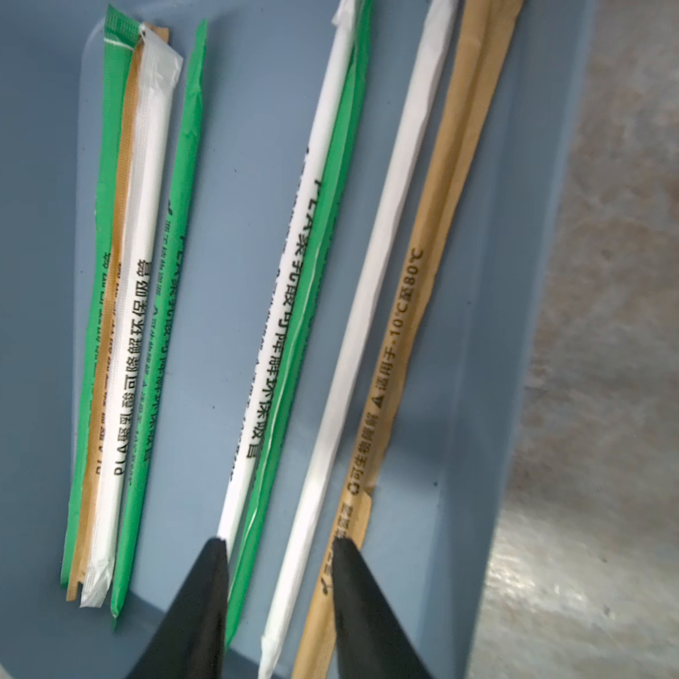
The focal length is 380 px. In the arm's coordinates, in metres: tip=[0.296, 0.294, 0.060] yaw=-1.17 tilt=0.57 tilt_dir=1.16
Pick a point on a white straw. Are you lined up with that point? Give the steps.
White straw: at (381, 245)
Going straight down, the gripper lands at: (336, 496)
Offset right in the image ≈ 0.015 m
Offset up in the image ≈ 0.076 m
Image right, in the arm's axes = (cos(yaw), sin(yaw)) = (cos(-1.17), sin(-1.17)) = (0.390, -0.921)
Image up, in the arm's axes = (-sin(yaw), cos(yaw)) = (0.921, 0.390)
Move = offset right × image right + offset up × image up = 0.015 × (0.390, -0.921) + 0.076 × (0.921, 0.390) = (0.076, 0.016) m
Goal = tip + move = (0.296, 0.294) + (0.076, 0.016) = (0.372, 0.310) m
Distance to move = √(0.076² + 0.016²) = 0.078 m
Lined up (within 0.02 m)? 0.078 ≥ 0.02, so no
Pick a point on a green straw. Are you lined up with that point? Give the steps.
Green straw: at (339, 154)
Going straight down, the gripper lands at: (336, 496)
Offset right in the image ≈ 0.002 m
Offset up in the image ≈ 0.102 m
Image right, in the arm's axes = (cos(yaw), sin(yaw)) = (cos(-1.17), sin(-1.17)) = (0.390, -0.921)
Image up, in the arm's axes = (-sin(yaw), cos(yaw)) = (0.921, 0.390)
Move = offset right × image right + offset up × image up = 0.002 × (0.390, -0.921) + 0.102 × (0.921, 0.390) = (0.095, 0.038) m
Goal = tip + move = (0.296, 0.294) + (0.095, 0.038) = (0.391, 0.332) m
Distance to move = √(0.095² + 0.038²) = 0.102 m
Lined up (within 0.02 m)? 0.102 ≥ 0.02, so no
